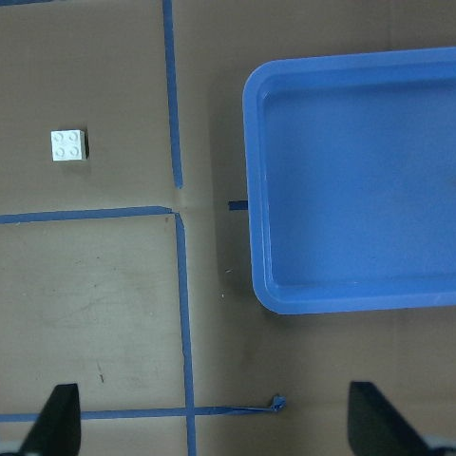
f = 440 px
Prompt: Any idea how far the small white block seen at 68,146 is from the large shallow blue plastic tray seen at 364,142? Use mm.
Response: 321

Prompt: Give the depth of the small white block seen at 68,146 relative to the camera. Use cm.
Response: 47.7

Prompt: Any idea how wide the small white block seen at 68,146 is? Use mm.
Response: 35

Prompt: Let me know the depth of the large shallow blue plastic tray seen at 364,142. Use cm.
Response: 48.0

